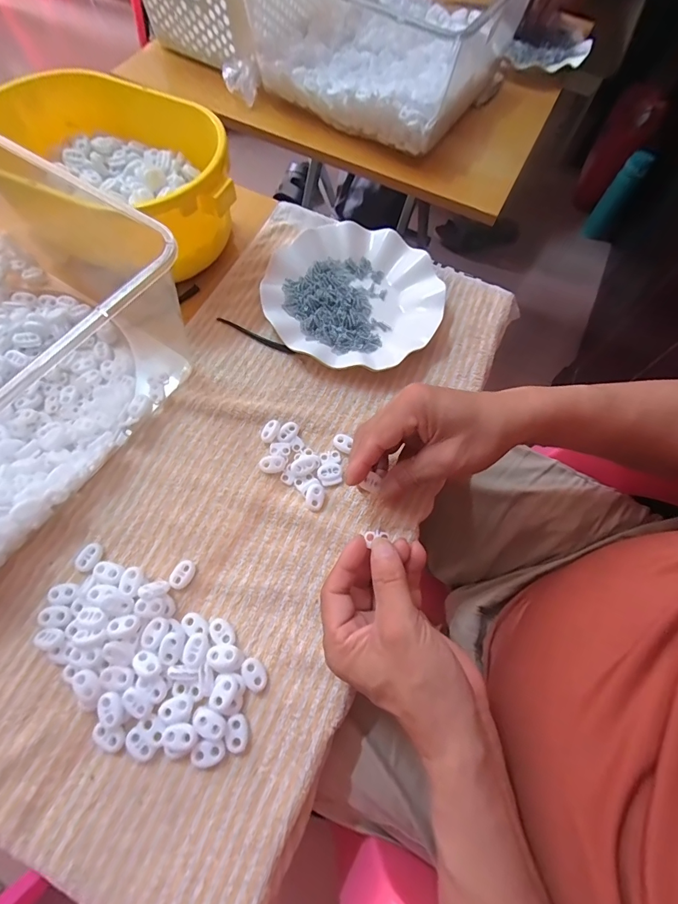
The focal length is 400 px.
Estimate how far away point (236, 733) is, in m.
0.272
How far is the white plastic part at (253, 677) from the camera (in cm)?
28.9
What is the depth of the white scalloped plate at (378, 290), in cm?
42.0
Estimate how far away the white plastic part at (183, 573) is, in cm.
31.5
